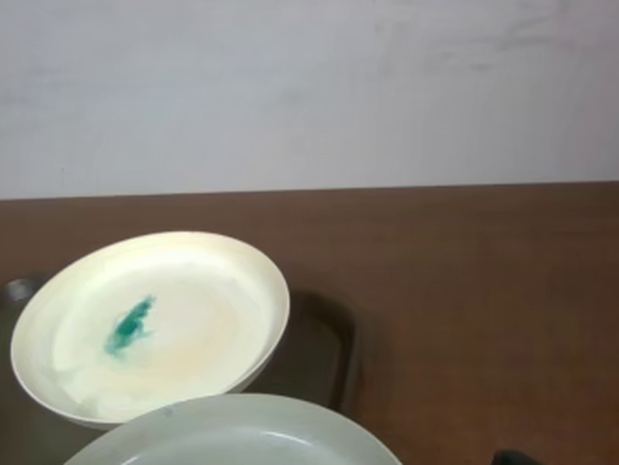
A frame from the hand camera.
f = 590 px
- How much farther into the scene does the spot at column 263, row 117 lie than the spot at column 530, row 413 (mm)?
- approx. 264mm
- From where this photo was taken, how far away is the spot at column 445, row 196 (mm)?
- approx. 600mm
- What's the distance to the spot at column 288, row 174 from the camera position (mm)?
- approx. 631mm
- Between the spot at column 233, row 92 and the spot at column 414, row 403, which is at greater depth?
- the spot at column 233, row 92
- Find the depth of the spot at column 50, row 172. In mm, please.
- approx. 645mm
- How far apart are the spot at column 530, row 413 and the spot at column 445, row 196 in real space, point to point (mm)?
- approx. 290mm
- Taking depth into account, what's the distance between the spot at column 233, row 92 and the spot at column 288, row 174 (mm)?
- approx. 102mm
